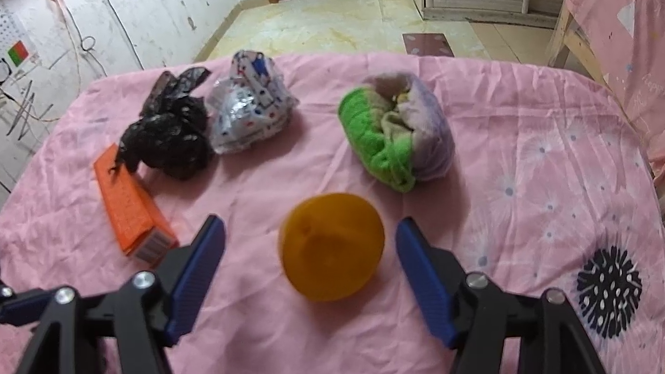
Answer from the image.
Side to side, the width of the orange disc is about 1.5 in.
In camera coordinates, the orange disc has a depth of 4.0 in.
